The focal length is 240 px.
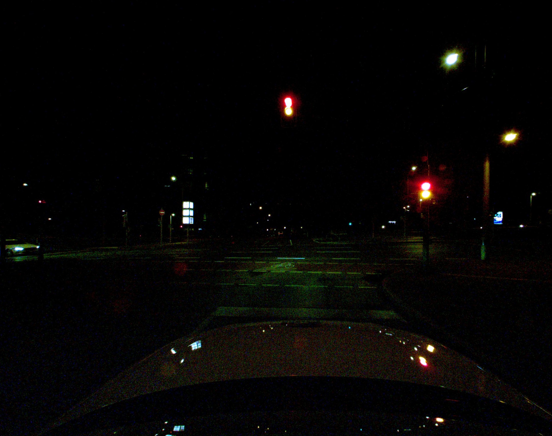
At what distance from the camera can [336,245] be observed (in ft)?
68.8

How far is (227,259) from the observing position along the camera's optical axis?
1307 cm

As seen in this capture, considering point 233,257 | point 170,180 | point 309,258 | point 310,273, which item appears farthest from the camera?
point 170,180

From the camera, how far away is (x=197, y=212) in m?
61.7

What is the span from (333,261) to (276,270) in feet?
11.7

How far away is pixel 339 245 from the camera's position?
2088cm

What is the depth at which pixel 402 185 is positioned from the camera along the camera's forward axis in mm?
46484

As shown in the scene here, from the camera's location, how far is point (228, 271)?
909cm

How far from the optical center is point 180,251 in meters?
20.5

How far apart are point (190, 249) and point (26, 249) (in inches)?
545

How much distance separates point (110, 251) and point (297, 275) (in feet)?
70.8

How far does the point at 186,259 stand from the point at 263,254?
4.42m

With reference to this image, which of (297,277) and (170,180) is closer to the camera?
(297,277)

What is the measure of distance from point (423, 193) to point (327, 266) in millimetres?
4573

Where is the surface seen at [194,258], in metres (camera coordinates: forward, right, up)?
(13.90, -4.45, -2.23)

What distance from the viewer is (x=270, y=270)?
9.34 metres

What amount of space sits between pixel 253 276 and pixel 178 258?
7739mm

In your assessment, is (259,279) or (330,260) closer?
(259,279)

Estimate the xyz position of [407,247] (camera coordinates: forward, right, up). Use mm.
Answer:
(18017, 10147, -2233)

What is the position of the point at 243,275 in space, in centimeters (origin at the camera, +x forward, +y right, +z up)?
(820, -107, -192)

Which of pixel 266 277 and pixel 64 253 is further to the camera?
pixel 64 253

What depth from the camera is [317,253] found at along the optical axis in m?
15.4

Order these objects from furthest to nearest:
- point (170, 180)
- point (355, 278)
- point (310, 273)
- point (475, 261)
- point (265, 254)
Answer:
point (170, 180)
point (265, 254)
point (475, 261)
point (310, 273)
point (355, 278)
